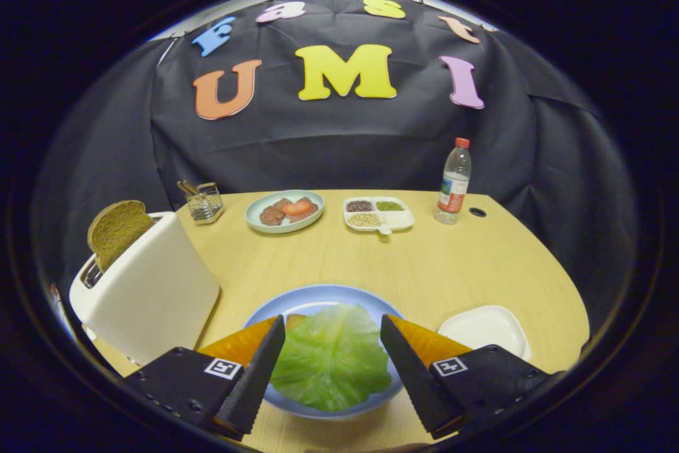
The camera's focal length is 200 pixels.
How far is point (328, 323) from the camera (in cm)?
22.1
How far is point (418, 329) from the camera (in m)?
0.111
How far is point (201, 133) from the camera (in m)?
0.597
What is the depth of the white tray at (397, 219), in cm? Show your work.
Actual span ~ 16.7 cm
Edge pixels: (343, 215), (412, 215)
Span in pixels = 412 - 343 = 69 px
Depth = focal length * actual span / span in pixels = 200 * 16.7 / 69 = 48.4 cm
